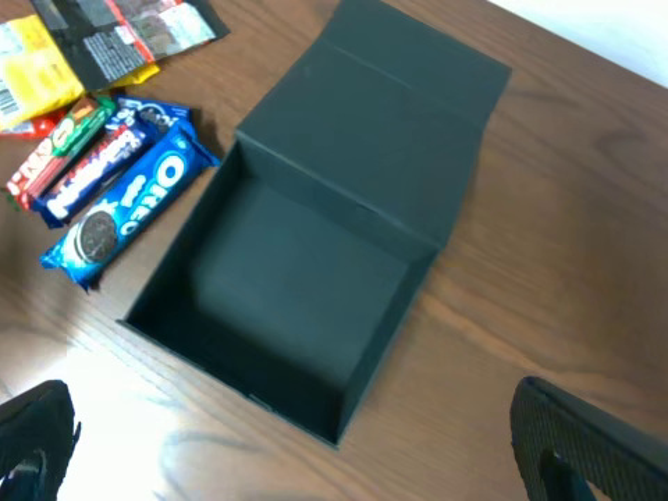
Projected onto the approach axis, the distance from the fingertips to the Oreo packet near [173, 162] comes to 0.339 m.
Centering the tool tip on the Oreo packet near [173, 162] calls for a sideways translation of 0.106 m to the left.
